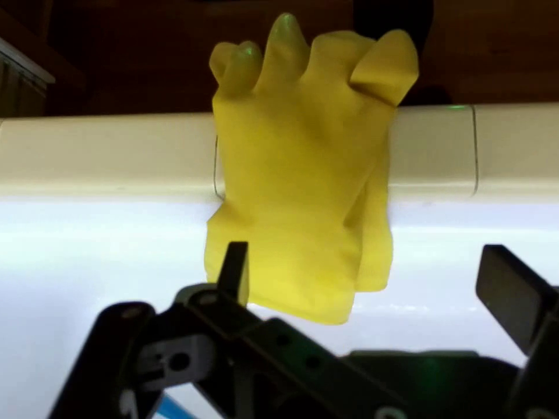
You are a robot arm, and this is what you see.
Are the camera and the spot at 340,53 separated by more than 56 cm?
No.

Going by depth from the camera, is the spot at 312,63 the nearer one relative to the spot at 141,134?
Yes.

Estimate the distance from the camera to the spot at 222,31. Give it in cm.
130.2 cm.

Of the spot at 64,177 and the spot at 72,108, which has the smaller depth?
The spot at 64,177.

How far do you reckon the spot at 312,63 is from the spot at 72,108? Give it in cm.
131.2 cm.

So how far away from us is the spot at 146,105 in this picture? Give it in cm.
129.9 cm.

